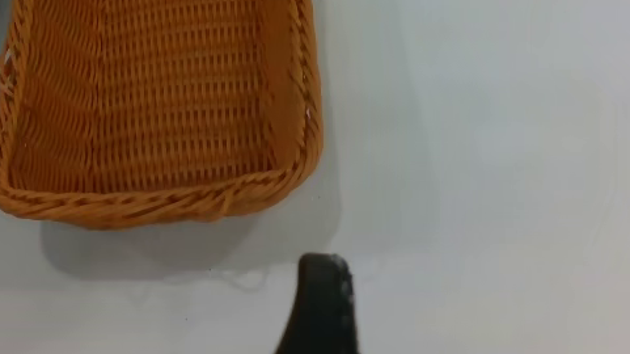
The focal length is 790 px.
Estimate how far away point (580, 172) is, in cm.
49.9
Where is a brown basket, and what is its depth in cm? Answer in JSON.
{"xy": [156, 33], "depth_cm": 60.1}
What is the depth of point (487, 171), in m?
0.508
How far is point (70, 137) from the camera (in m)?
0.536
